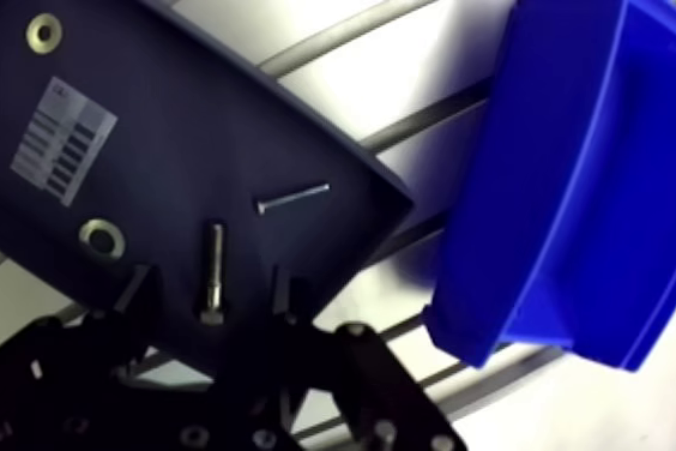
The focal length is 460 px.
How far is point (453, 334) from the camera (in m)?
0.185
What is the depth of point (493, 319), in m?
0.157
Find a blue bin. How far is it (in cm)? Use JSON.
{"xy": [573, 250], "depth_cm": 22.2}
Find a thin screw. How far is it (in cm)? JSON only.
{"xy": [212, 317], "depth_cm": 20.4}
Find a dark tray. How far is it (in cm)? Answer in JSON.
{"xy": [217, 144], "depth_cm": 18.6}
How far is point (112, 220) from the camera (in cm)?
19.8
